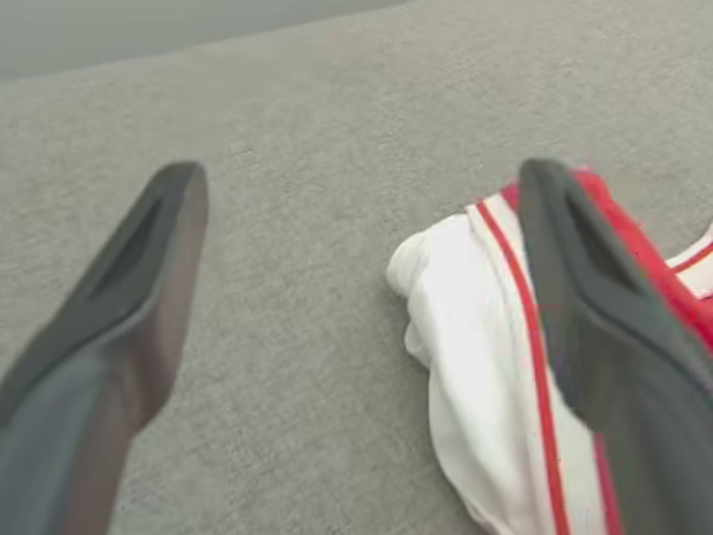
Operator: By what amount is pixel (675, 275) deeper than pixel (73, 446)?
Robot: roughly 0.258 metres
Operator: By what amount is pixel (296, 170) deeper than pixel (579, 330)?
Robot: roughly 0.252 metres
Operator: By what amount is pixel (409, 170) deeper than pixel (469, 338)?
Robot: roughly 0.095 metres
